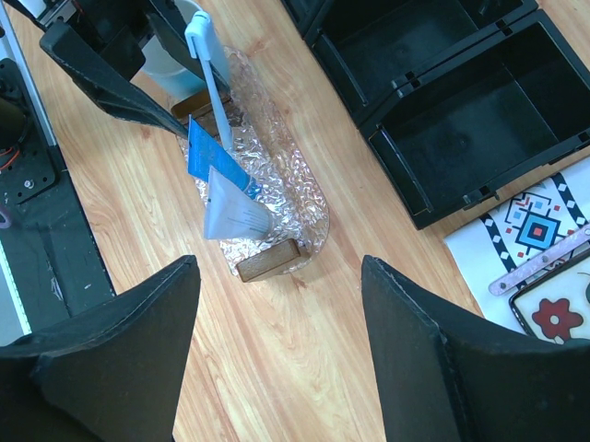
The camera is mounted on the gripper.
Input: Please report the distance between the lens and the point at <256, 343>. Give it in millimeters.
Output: 431
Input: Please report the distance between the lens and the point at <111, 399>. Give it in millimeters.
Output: 73
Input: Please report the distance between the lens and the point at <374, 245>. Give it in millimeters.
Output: 424
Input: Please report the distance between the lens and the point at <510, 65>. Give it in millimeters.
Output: 415
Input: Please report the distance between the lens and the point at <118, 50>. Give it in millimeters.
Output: 300
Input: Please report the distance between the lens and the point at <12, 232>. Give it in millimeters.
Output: 490
